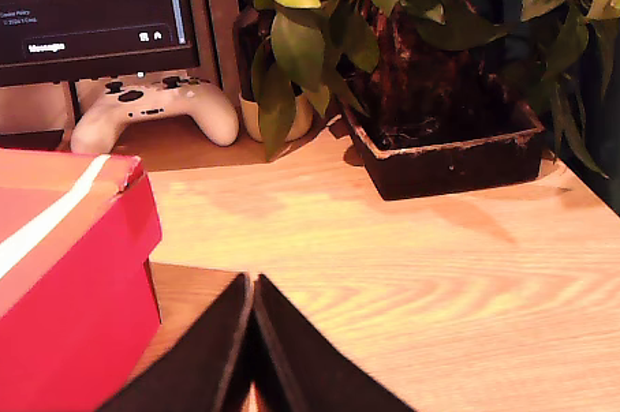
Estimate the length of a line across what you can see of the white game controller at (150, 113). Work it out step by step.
True size ≈ 14.8 cm
Edges: (80, 118), (234, 108)
Size in pixels = sqrt((234 - 80)^2 + (118 - 108)^2) = 154 px
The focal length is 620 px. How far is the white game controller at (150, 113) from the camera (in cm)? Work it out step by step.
Depth = focal length * true size / size in pixels = 620 * 14.8 / 154 = 59.6 cm
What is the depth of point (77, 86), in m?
0.650
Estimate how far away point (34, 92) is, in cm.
65.6
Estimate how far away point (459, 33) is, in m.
0.434
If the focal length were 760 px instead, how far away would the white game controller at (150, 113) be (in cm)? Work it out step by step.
Depth = focal length * true size / size in pixels = 760 * 14.8 / 154 = 73.0 cm
